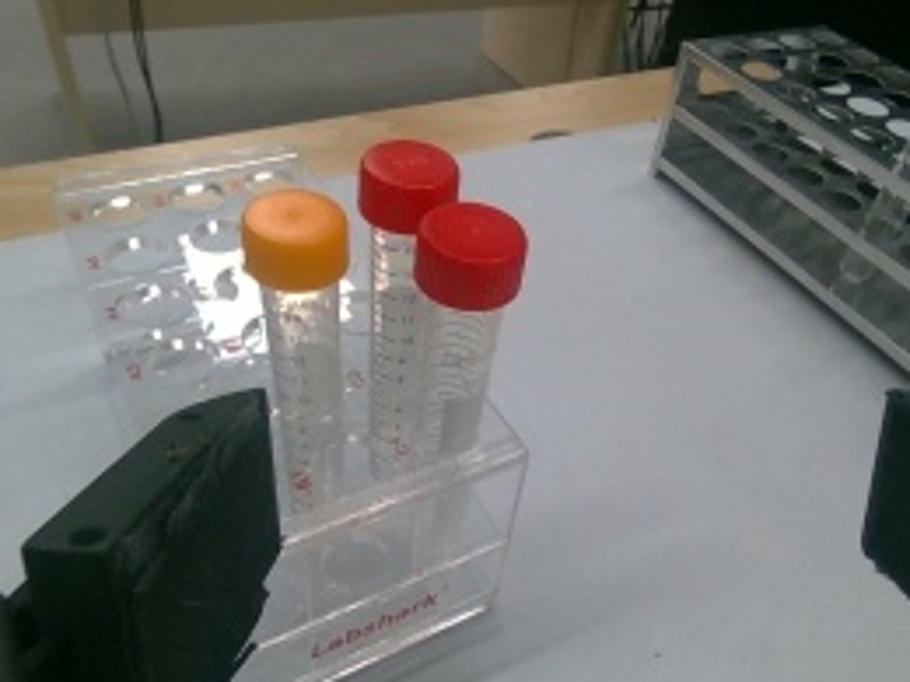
An arrow in the image starts at the red cap near (470, 236) and ends at the orange cap near (295, 222). Ignoring vertical movement, which way does it point, left or right?
left
From the camera's view, to catch the red cap near (470, 236) before it topples sideways into the orange cap near (295, 222), put the support on its left or right side?
left
